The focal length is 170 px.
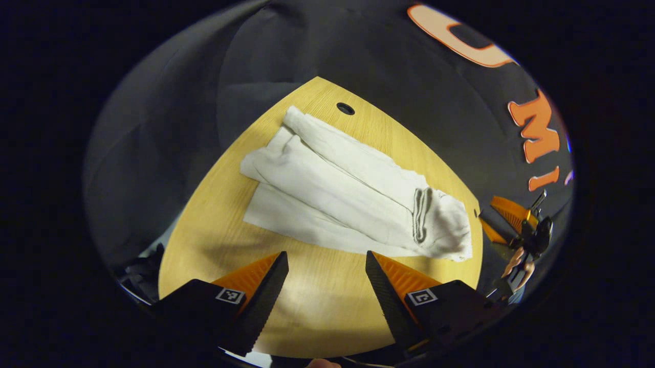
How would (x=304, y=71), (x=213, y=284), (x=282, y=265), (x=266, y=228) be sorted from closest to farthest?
(x=213, y=284) < (x=282, y=265) < (x=266, y=228) < (x=304, y=71)

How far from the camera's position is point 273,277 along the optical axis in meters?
0.101

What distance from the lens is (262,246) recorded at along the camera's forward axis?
0.635ft

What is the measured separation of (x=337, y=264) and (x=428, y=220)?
27.7cm

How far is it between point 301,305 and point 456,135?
0.745 m

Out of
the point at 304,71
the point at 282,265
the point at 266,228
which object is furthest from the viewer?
the point at 304,71

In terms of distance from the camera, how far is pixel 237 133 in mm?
493

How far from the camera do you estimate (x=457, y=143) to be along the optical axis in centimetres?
48.7

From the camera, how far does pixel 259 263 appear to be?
0.381ft

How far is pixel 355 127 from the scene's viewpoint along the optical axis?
0.408m

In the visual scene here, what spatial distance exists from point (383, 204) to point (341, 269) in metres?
0.167

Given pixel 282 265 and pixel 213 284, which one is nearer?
pixel 213 284

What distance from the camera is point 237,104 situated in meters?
0.394

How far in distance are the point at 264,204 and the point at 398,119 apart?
22.88 inches

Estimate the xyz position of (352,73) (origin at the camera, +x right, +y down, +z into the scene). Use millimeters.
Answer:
(86, -422, 411)

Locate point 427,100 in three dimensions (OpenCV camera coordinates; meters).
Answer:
(0.337, -0.330, 0.399)

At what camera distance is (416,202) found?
360mm

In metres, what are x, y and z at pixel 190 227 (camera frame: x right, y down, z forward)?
(-0.179, 0.061, 0.154)

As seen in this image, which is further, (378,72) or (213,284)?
(378,72)

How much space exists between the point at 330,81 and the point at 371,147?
364 millimetres

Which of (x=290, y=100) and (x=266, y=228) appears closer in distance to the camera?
(x=266, y=228)

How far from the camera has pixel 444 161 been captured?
613 millimetres

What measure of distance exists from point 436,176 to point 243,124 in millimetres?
725
